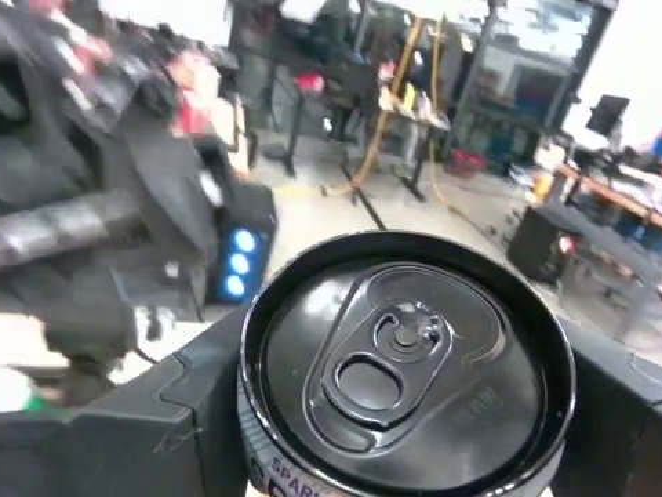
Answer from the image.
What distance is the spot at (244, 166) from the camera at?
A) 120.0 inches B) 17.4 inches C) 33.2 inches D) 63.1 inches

D

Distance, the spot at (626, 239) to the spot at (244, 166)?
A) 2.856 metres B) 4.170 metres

A

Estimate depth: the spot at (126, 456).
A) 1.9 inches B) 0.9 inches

A

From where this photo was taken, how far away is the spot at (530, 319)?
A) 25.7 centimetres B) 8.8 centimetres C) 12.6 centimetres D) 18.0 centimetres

B

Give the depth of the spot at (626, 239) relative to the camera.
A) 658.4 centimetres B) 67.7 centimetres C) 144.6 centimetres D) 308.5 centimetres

D

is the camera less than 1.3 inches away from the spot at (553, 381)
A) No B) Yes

A

